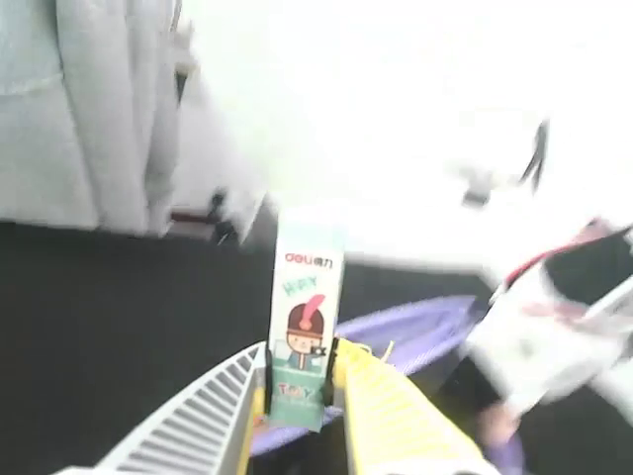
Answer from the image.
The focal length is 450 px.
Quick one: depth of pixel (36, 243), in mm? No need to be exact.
About 433 millimetres.

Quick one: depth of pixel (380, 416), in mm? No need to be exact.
About 93 millimetres.

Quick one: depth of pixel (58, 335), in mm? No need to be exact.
About 355 millimetres.

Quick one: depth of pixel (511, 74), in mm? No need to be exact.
About 809 millimetres.

